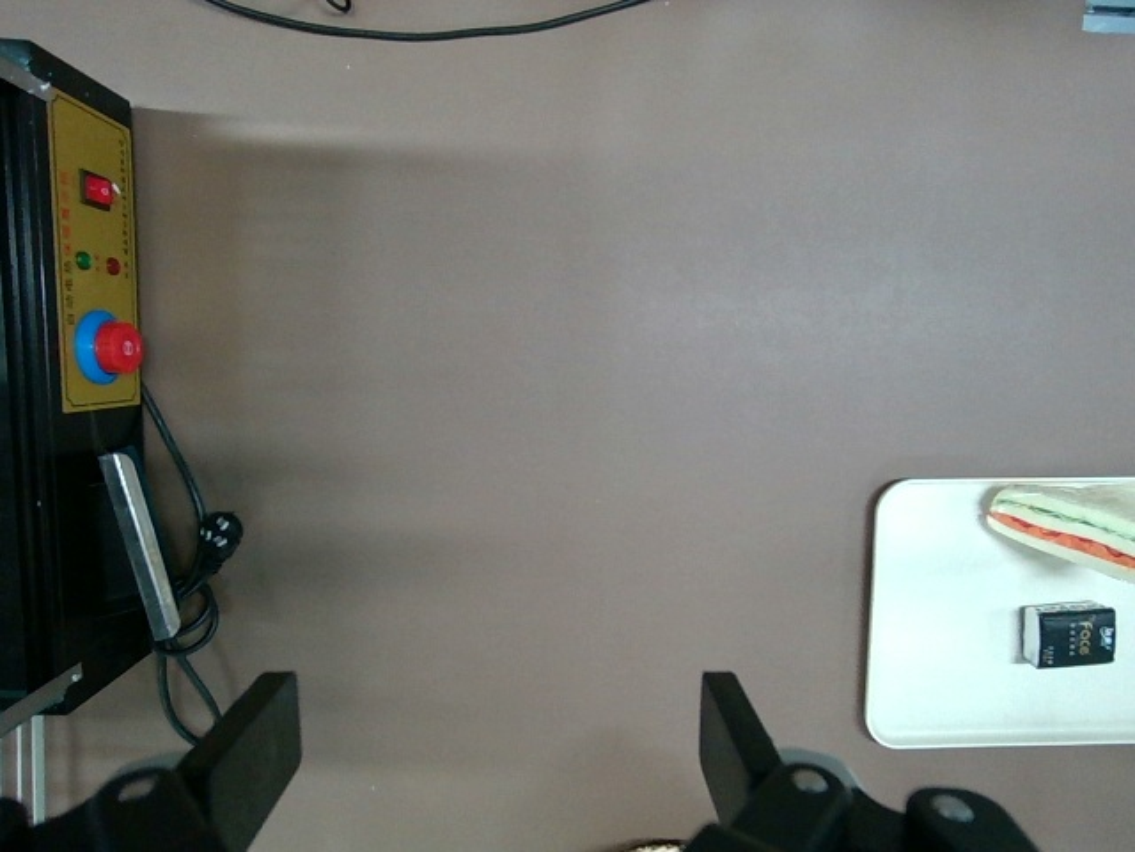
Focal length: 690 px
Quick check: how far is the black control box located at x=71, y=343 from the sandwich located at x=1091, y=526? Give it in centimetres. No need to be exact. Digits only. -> 76
